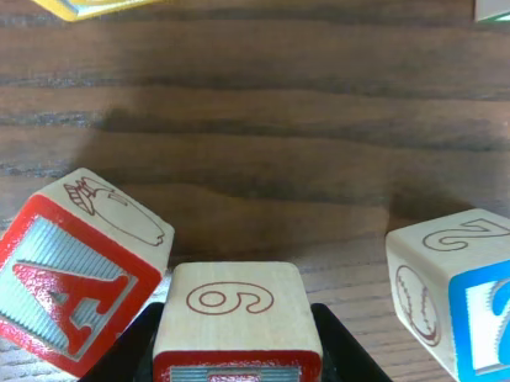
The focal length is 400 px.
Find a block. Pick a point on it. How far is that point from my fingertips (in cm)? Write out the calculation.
Where the fingertips would meet: at (230, 324), depth ≈ 9.5 cm
Block: at (65, 281), depth ≈ 8.0 cm
Ahead = object depth - fingertip depth = 8.0 - 9.5 = -1.5 cm
Right of the fingertips ≈ -3.3 cm
Down from the fingertips ≈ -1.4 cm
Total distance = sqrt(ahead^2 + right^2 + down^2) = sqrt((-1.5)^2 + (-3.3)^2 + (-1.4)^2) = 3.9 cm
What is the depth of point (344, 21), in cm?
10.2
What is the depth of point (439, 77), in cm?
10.7
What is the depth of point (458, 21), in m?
0.104
